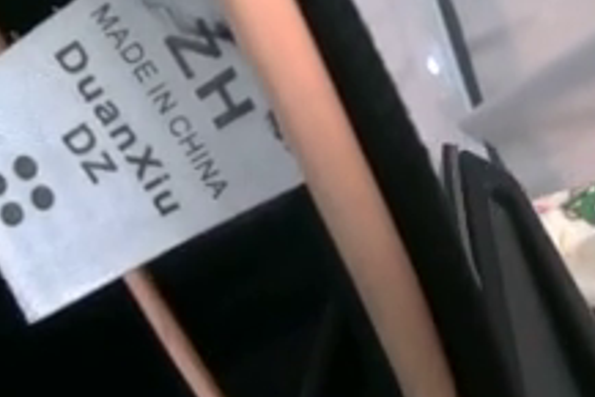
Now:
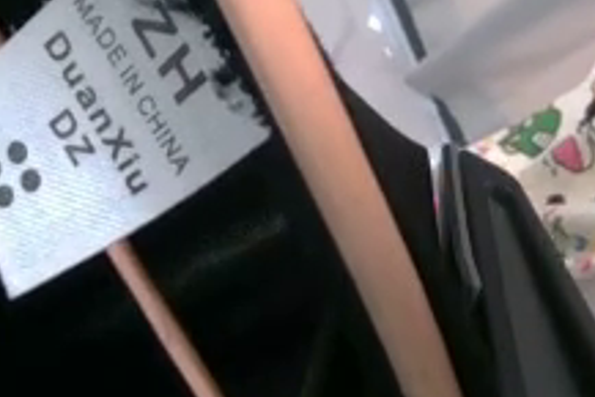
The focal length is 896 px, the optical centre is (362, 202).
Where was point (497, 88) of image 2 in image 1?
[551, 141]
